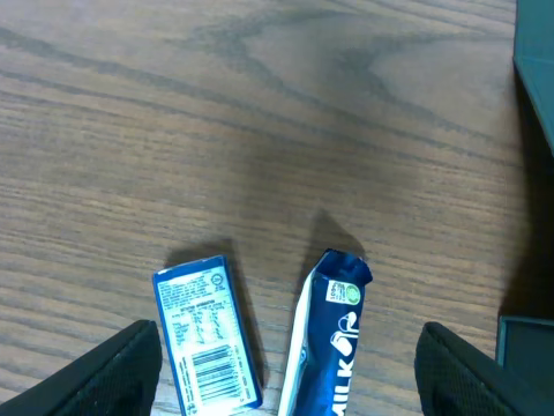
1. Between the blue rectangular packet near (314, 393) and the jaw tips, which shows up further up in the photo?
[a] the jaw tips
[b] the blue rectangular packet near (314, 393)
a
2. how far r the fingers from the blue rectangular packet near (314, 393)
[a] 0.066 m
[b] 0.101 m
b
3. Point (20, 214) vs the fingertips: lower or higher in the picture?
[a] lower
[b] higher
b
